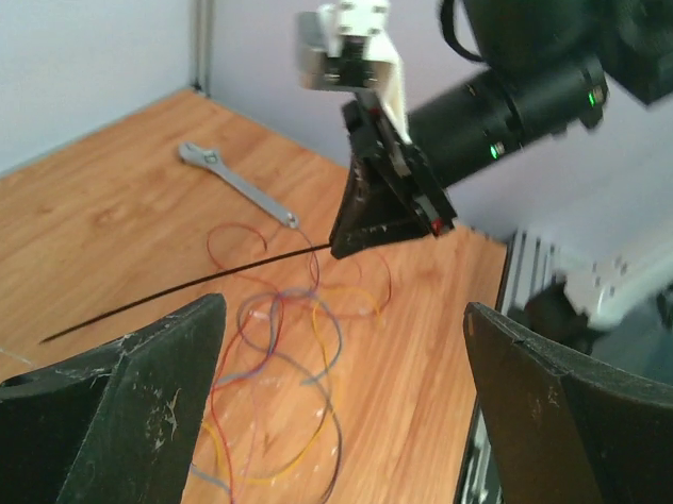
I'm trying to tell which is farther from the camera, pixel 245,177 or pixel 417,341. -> Between pixel 245,177 and pixel 417,341, the more distant from the lens is pixel 245,177.
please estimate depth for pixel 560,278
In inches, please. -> The z-distance from the camera to pixel 560,278 is 19.9 inches.
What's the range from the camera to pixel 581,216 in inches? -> The camera sees pixel 581,216 at a depth of 29.5 inches.
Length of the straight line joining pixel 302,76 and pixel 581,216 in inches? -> Straight-line distance, pixel 302,76 to pixel 581,216: 28.0 inches.
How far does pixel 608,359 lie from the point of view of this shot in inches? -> Pixel 608,359 lies at roughly 25.4 inches from the camera.
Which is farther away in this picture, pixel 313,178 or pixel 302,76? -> Measured from the camera, the farther of pixel 313,178 and pixel 302,76 is pixel 313,178.
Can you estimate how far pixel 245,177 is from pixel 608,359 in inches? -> Going straight from pixel 608,359 to pixel 245,177 covers 26.0 inches.
